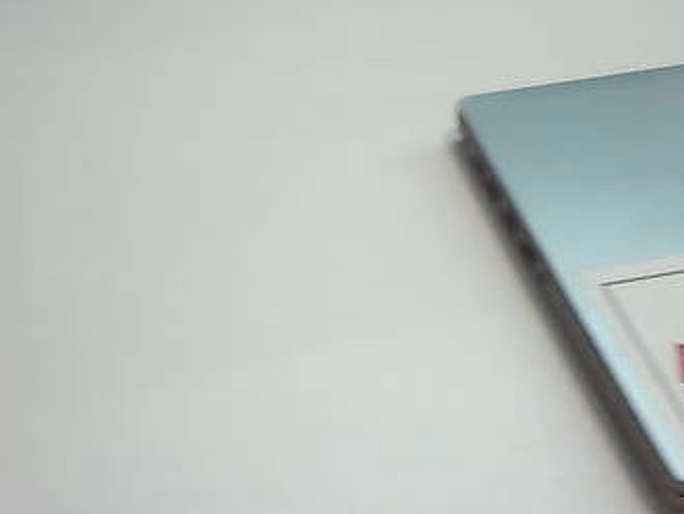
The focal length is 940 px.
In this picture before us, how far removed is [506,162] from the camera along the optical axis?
418mm

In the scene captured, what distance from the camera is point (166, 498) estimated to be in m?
0.320

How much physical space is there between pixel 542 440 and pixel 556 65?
25.5 centimetres

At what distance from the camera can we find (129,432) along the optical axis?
340mm

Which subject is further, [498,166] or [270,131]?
[270,131]

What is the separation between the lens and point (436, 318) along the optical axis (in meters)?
0.378

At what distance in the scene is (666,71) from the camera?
47.1cm

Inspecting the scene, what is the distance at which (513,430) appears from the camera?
0.337m

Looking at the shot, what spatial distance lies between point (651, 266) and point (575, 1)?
26.1 centimetres

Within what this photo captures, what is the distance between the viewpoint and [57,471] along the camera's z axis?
1.080 ft

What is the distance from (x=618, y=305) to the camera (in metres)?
0.353

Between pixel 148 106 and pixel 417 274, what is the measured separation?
0.188m

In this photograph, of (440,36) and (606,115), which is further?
(440,36)

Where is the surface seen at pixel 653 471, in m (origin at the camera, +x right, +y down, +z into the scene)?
(0.101, 0.069, 0.311)

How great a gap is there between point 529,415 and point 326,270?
10.6cm

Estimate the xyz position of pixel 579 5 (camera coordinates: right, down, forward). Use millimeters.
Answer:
(144, -153, 568)

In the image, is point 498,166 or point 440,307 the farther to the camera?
point 498,166

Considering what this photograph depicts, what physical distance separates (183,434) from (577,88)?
0.257 m

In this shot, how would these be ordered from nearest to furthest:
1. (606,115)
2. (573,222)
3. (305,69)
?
(573,222)
(606,115)
(305,69)

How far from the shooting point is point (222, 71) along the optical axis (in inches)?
20.47

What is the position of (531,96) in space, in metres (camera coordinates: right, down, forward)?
(0.093, -0.079, 0.457)

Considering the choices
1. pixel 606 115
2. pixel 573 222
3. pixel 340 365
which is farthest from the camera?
pixel 606 115

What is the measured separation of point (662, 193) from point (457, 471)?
0.158 m
